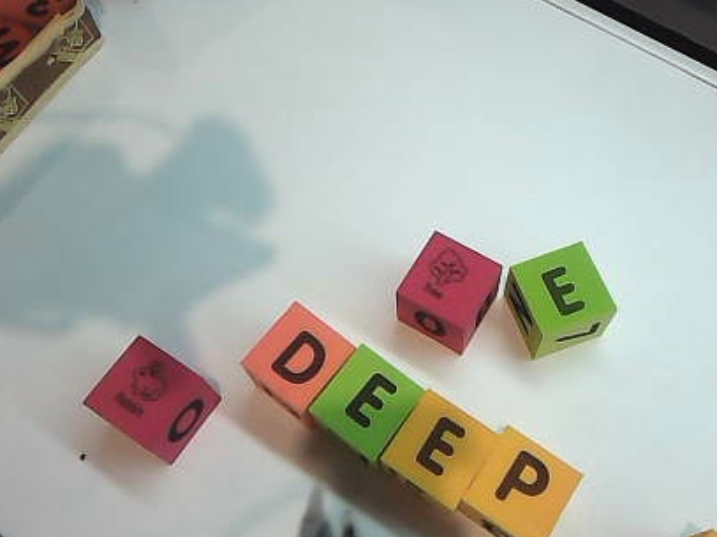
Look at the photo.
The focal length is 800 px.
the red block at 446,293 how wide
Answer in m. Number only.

0.054

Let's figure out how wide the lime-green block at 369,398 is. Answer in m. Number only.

0.049

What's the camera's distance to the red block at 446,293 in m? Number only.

0.500

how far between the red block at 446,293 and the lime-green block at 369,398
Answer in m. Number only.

0.081

